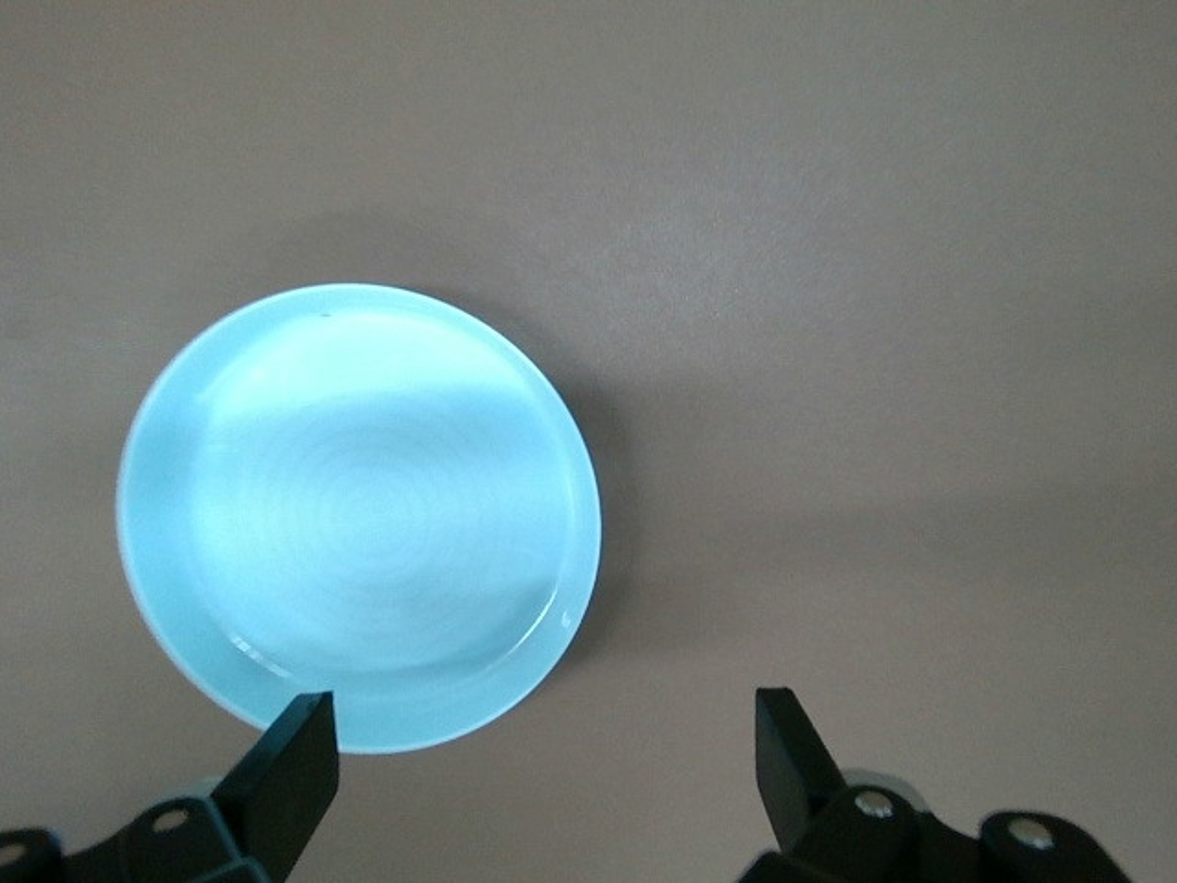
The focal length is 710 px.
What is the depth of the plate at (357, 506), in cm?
27.5
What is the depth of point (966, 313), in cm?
27.8
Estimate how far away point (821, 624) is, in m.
0.296
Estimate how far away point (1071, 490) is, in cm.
28.8
